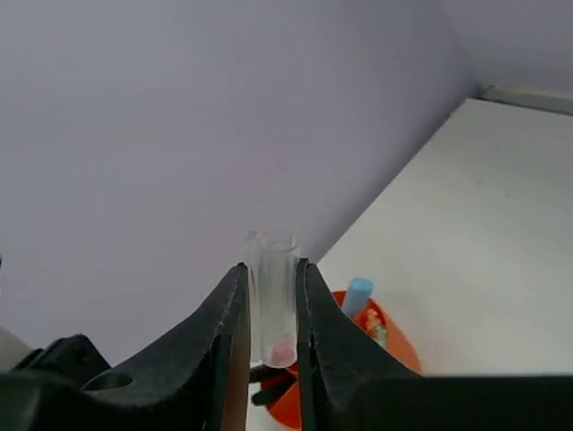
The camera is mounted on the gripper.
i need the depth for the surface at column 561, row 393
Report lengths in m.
about 0.033 m
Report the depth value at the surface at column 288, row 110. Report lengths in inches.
about 27.5 in
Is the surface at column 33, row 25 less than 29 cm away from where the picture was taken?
no
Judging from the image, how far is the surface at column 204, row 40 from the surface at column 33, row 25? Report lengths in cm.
about 18.0 cm
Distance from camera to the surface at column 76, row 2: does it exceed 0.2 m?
yes
